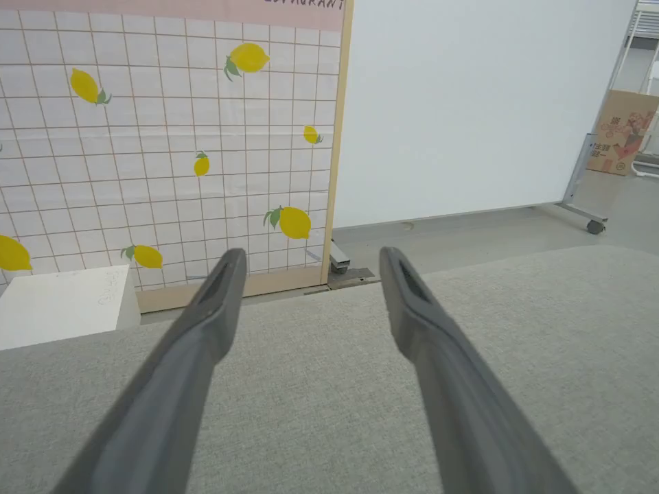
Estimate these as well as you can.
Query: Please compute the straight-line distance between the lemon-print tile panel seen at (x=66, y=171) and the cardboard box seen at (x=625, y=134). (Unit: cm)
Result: 280.4cm
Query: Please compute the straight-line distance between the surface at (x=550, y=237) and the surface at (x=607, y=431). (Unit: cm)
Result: 134.8cm
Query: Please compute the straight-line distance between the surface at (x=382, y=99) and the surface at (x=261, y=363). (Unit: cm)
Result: 88.4cm
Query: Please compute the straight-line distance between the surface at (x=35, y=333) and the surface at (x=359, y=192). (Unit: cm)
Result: 86.1cm
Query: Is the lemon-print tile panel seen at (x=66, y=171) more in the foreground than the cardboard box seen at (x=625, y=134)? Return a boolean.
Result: True
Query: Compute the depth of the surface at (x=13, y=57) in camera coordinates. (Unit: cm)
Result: 45.7cm
